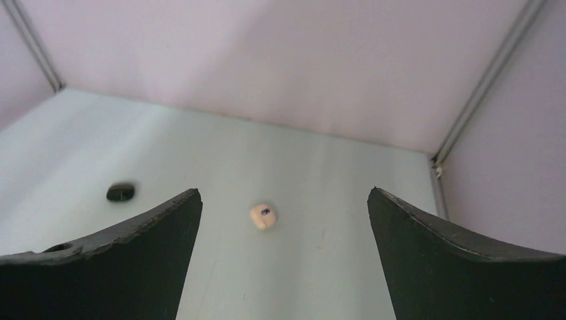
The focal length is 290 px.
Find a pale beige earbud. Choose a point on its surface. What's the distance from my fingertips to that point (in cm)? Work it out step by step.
Where the fingertips would meet: at (284, 194), depth ~ 14.9 cm
Pale beige earbud: at (264, 218), depth ~ 59.4 cm
Forward = object depth - fingertip depth = 59.4 - 14.9 = 44.5 cm
Right of the fingertips ~ -4.2 cm
Down from the fingertips ~ 10.1 cm
Total distance = sqrt(forward**2 + right**2 + down**2) = sqrt(44.5**2 + (-4.2)**2 + 10.1**2) = 45.8 cm
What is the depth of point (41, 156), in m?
0.68
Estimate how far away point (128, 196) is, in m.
0.60
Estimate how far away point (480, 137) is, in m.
0.62
